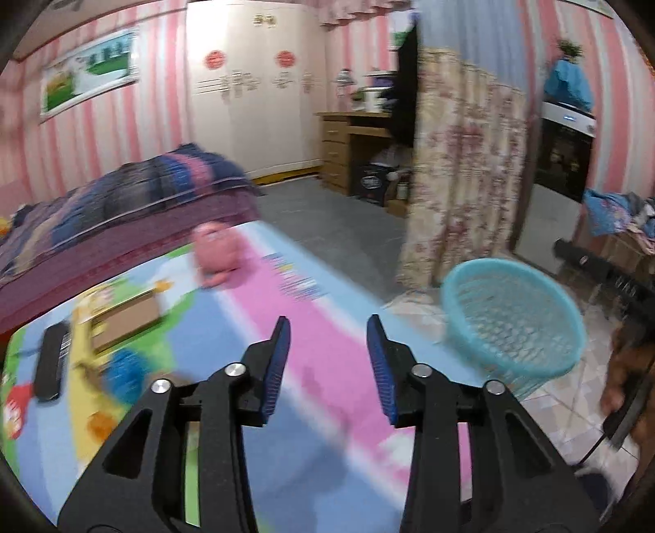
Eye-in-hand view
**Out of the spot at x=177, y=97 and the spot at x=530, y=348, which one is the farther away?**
The spot at x=177, y=97.

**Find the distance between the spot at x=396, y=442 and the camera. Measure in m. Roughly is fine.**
0.18 meters.

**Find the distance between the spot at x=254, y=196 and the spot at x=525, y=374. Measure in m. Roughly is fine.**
1.17 meters.

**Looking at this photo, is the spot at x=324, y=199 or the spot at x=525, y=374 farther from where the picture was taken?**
The spot at x=324, y=199.

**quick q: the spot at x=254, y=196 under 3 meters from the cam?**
Yes.

